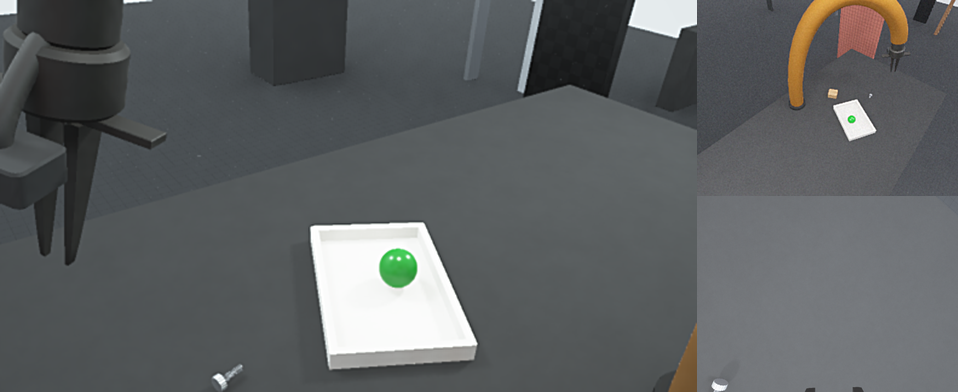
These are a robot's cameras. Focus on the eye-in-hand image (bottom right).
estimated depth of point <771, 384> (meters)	0.226
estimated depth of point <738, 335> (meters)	0.221
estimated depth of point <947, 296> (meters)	0.265
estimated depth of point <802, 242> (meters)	0.233
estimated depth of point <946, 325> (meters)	0.264
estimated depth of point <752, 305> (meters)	0.224
